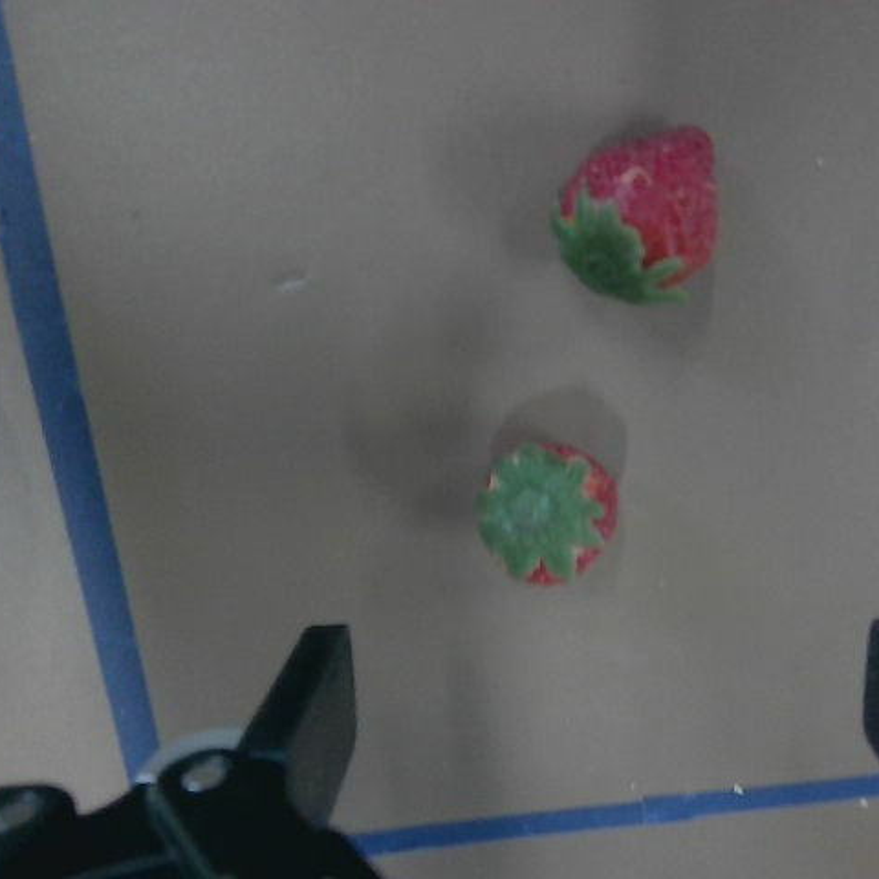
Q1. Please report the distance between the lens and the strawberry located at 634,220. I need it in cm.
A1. Maybe 15.5 cm.

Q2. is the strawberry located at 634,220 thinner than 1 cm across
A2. no

